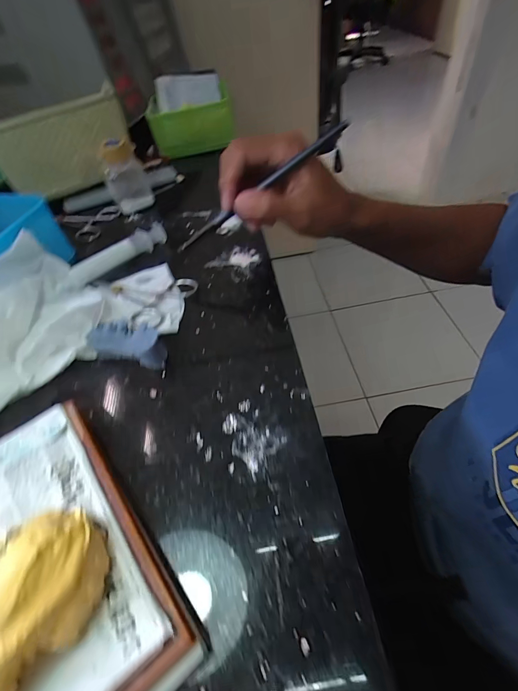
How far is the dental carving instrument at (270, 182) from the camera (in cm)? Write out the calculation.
Opposite edges: (179, 252), (349, 123)
True size ≈ 16.7 cm
Size in pixels = √((349 - 179)² + (252 - 123)²) = 213 px
Focal length ≈ 340 px
Distance = focal length × true size / size in pixels = 340 × 16.7 / 213 = 26.7 cm
